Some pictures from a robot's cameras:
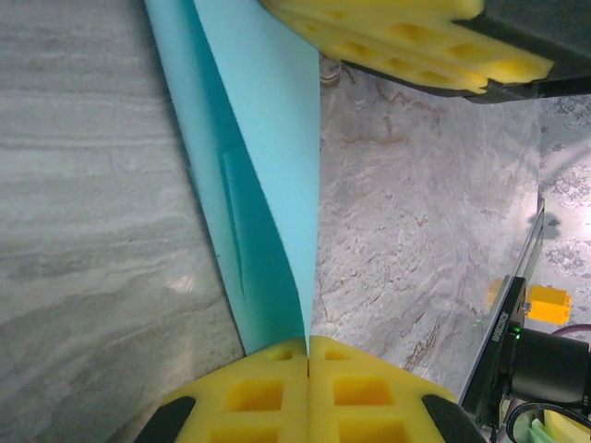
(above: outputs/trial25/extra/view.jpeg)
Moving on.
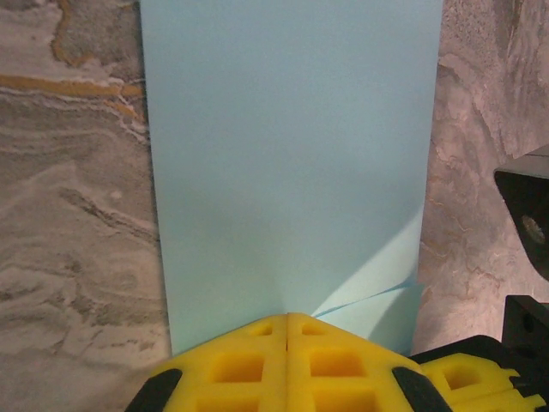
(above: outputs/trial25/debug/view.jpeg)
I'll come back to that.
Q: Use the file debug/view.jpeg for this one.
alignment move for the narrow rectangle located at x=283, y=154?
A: left by 0.0 cm, up by 4.6 cm
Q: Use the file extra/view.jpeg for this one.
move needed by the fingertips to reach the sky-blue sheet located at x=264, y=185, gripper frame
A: left by 0.9 cm, up by 4.5 cm, forward by 0.4 cm
